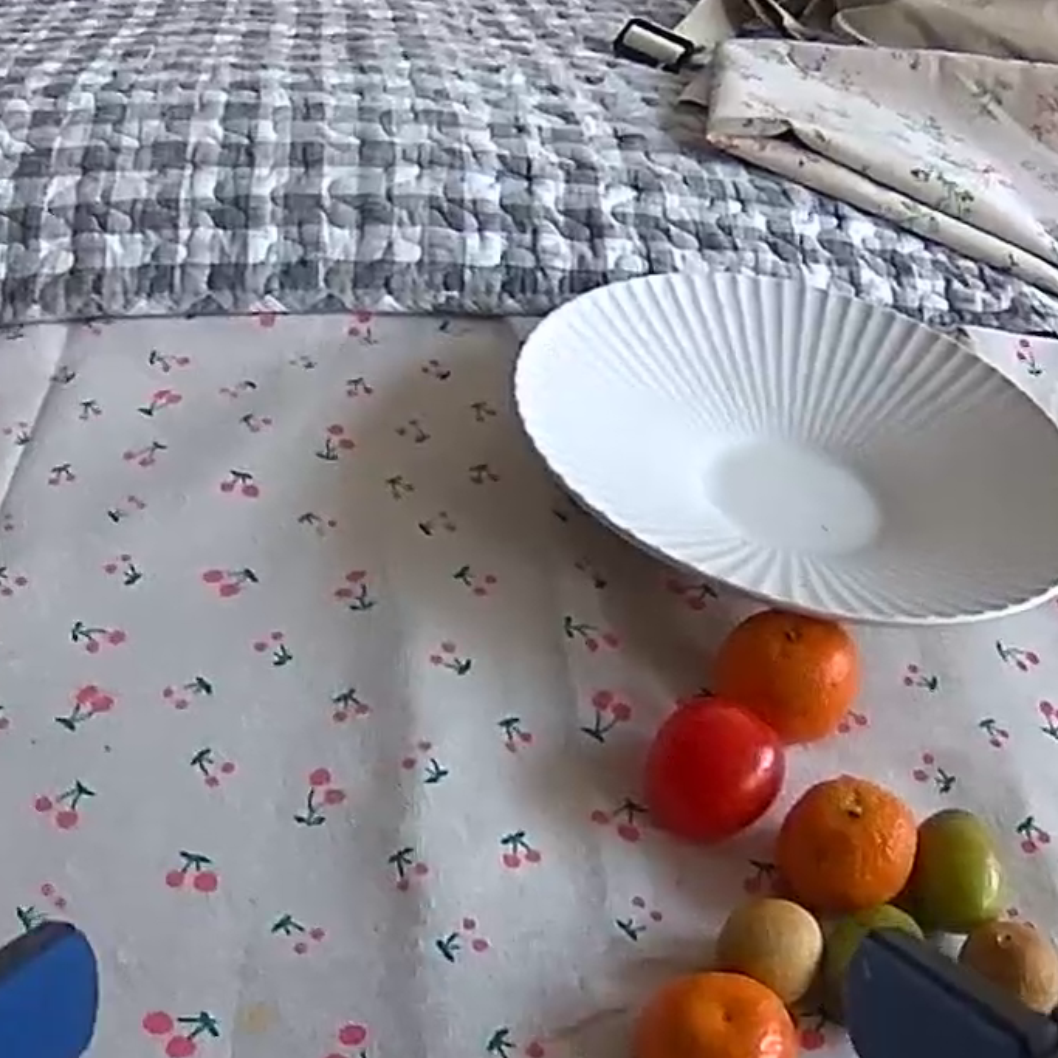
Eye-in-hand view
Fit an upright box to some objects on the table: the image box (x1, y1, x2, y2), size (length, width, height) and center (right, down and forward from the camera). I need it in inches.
- green fruit: [902, 809, 1004, 933]; [1.1, 0.9, 0.8]; [4.5, 3.6, 11.3] in
- red tomato: [646, 699, 785, 843]; [1.4, 1.2, 0.9]; [1.9, 2.6, 12.0] in

